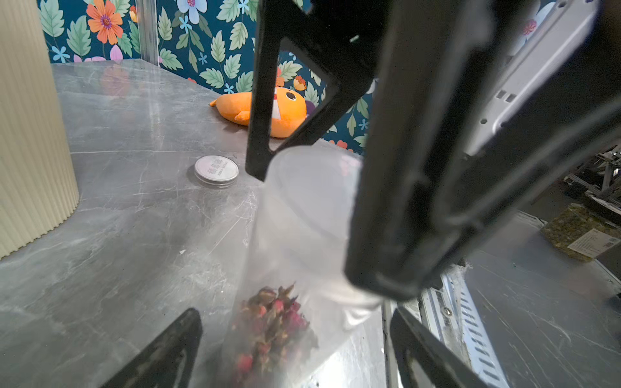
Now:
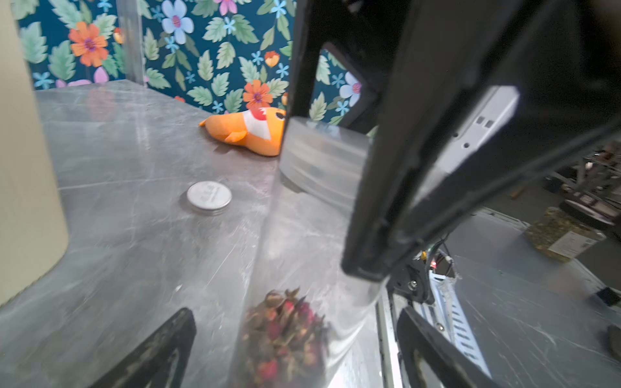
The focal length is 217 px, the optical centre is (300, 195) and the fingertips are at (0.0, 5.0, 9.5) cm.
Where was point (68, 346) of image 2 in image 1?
[73, 294]
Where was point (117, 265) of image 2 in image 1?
[124, 226]
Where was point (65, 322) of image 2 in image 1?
[71, 273]
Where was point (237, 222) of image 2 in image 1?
[244, 197]
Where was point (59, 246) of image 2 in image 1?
[69, 204]
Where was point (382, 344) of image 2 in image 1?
[385, 324]
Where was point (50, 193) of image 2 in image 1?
[63, 156]
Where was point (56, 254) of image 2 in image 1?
[65, 212]
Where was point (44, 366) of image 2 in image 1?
[50, 310]
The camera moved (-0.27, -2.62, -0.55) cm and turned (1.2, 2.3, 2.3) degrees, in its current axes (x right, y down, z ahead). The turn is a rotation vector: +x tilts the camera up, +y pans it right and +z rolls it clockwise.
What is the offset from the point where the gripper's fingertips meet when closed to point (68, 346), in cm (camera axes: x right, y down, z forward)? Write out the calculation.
Same point in image 1: (73, 294)
Lens distortion: small, but non-square pixels can throw off triangulation
Estimated depth ≈ 17.2 cm
Right of the camera ≈ -18.5 cm
Down from the camera ≈ 11.3 cm
Offset = (right, down, depth) - fingertips = (-18.5, 11.3, 17.2) - (0.0, 5.0, 9.5) = (-18.5, 6.3, 7.7) cm
Is that point where the fingertips would close? no
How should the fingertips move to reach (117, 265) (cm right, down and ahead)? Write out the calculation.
Same point in image 1: (124, 226)
Lens distortion: small, but non-square pixels can throw off triangulation
Estimated depth ≈ 23.1 cm
Right of the camera ≈ -19.4 cm
Down from the camera ≈ 7.0 cm
Offset = (right, down, depth) - fingertips = (-19.4, 7.0, 23.1) - (0.0, 5.0, 9.5) = (-19.4, 2.0, 13.6) cm
Is that point where the fingertips would close? no
